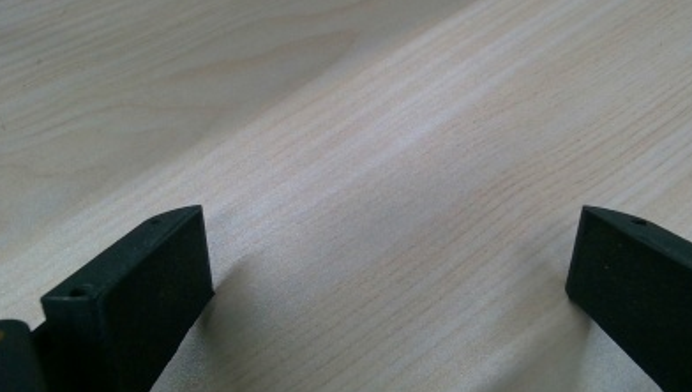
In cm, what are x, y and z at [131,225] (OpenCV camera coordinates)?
(-8.5, 1.2, 15.3)

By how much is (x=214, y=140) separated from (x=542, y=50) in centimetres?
16.8

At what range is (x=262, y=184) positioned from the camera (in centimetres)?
16.0

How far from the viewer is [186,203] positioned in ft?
0.516

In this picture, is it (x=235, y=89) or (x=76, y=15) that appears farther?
(x=76, y=15)

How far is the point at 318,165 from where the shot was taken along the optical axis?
0.537 feet

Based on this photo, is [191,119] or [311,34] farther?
[311,34]

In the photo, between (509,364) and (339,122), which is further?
(339,122)

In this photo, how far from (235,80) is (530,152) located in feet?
0.463

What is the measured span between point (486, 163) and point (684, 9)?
158 millimetres

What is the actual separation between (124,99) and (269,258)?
0.113 meters

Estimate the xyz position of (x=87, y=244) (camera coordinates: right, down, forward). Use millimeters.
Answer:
(-101, 19, 150)

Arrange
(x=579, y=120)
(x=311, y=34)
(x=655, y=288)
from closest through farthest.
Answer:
(x=655, y=288)
(x=579, y=120)
(x=311, y=34)

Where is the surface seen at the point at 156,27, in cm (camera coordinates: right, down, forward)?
(-10.4, -9.2, 21.2)

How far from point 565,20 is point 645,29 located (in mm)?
40

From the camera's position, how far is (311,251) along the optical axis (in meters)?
0.145

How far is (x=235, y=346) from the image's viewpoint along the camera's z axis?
0.425 ft

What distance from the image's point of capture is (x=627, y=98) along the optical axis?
176mm

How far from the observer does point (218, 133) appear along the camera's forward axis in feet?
0.571

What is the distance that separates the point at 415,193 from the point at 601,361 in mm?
85

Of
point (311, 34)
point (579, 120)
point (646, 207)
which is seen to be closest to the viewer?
point (646, 207)

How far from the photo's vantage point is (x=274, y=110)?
0.588 ft

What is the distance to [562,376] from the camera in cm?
12.0
